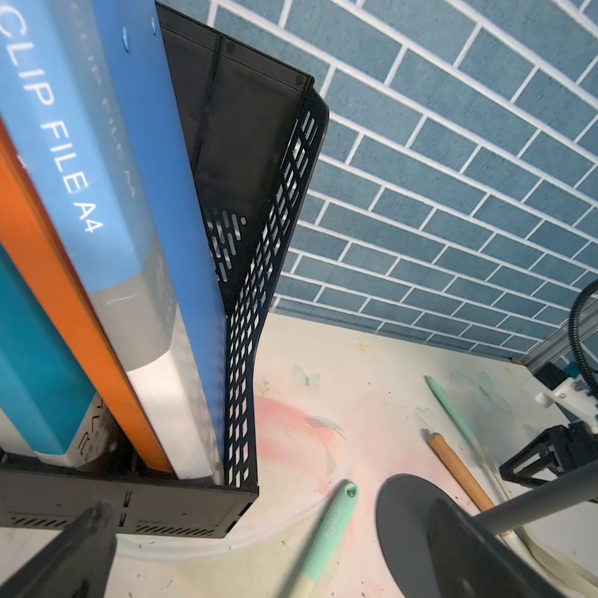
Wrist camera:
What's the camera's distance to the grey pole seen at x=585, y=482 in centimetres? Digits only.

23.9

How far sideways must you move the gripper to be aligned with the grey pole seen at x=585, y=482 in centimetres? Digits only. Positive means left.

-22.6

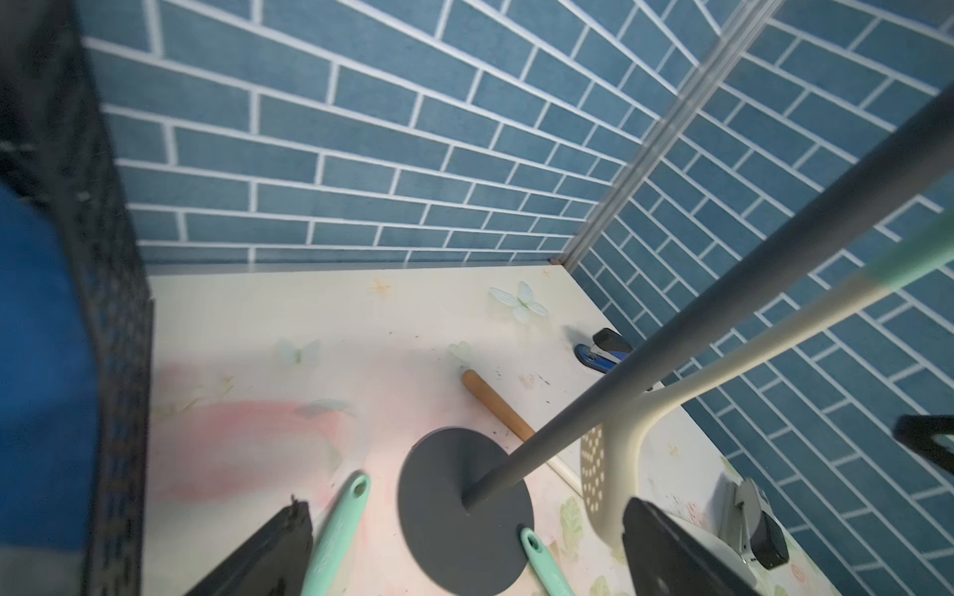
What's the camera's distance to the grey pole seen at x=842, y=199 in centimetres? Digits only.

10.5

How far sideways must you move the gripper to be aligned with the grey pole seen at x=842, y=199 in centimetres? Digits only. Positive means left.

-11.8

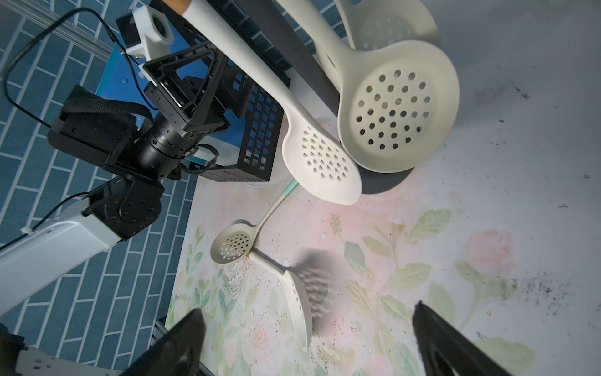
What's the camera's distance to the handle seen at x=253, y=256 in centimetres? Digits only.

45.7

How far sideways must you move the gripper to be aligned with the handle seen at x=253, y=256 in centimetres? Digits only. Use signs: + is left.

11.0

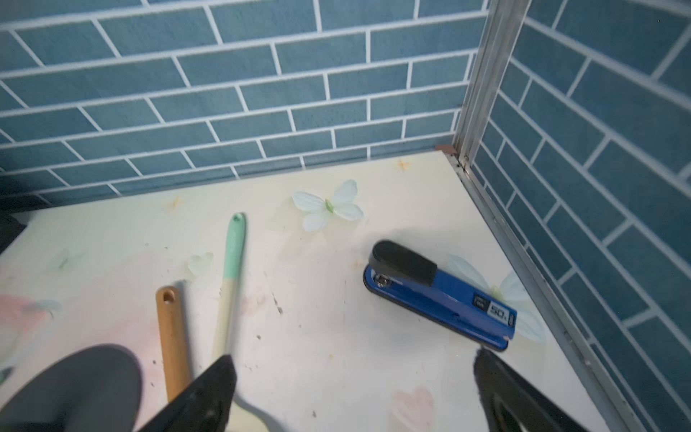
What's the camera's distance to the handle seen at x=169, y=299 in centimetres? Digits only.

28.8

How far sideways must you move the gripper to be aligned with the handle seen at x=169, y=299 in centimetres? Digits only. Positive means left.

21.5

